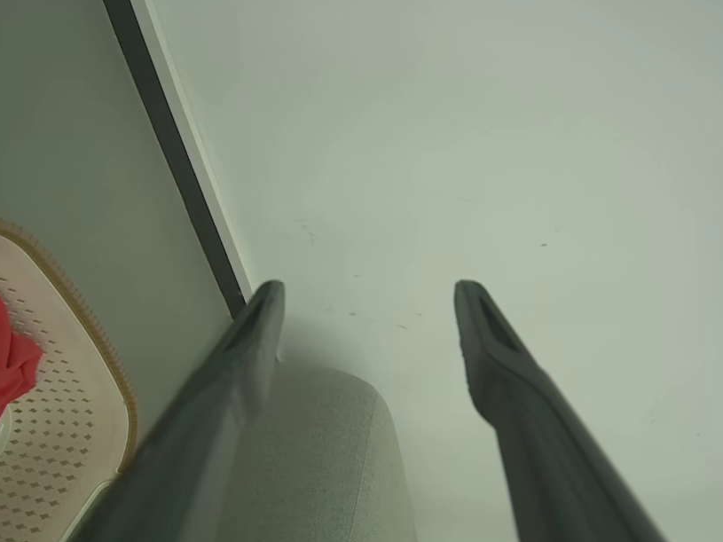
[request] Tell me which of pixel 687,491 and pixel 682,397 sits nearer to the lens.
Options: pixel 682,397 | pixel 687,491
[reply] pixel 682,397
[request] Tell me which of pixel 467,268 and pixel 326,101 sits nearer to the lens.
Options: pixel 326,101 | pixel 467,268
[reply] pixel 326,101
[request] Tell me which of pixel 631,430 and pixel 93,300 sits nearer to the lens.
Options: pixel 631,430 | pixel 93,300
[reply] pixel 93,300
